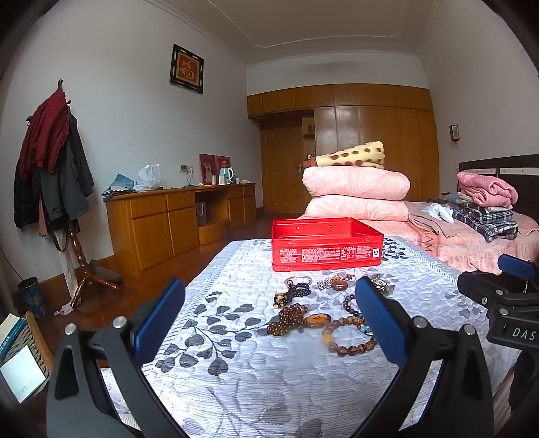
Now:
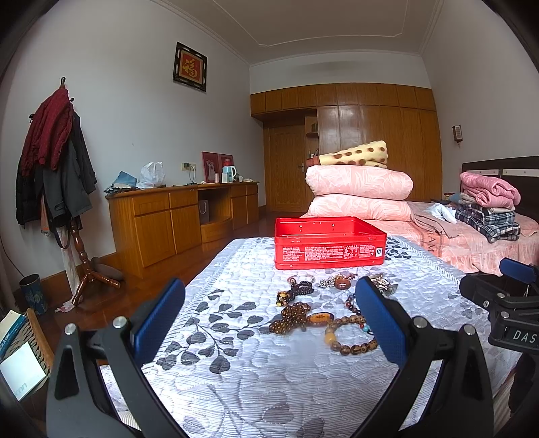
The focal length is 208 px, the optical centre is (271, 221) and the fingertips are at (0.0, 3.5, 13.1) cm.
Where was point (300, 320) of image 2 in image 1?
[297, 322]
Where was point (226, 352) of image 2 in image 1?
[224, 354]
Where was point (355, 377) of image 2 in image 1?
[352, 377]
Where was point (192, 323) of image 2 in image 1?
[191, 326]
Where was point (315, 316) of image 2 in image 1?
[312, 318]
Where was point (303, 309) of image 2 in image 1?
[300, 311]
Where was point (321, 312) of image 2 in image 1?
[319, 314]
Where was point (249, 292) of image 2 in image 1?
[247, 294]
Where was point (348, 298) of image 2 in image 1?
[345, 299]
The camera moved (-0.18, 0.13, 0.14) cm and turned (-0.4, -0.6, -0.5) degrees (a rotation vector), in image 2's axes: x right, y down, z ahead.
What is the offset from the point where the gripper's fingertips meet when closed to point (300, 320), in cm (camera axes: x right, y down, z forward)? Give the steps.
Same point in image 1: (297, 322)
Lens distortion: small
Without the rotation = (297, 322) rotated by (0.4, 0.6, 0.5) degrees = (298, 321)
Shift in x = 298 - 300 = -2 px, too small to triangulate
Depth ≈ 24.6 cm
Right of the camera ≈ 3.8 cm
Down from the camera ≈ 12.9 cm
Offset = (right, down, depth) - fingertips = (3.8, 12.9, 24.6) - (0.0, 3.5, 13.1) = (3.8, 9.4, 11.5) cm
Between the fingers? no
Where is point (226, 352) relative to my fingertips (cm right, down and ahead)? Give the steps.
Same point in image 1: (224, 354)
Lens distortion: too large to triangulate
Depth ≈ 19.6 cm
Right of the camera ≈ -5.1 cm
Down from the camera ≈ 14.8 cm
Offset = (right, down, depth) - fingertips = (-5.1, 14.8, 19.6) - (0.0, 3.5, 13.1) = (-5.1, 11.3, 6.5) cm
Between the fingers? no
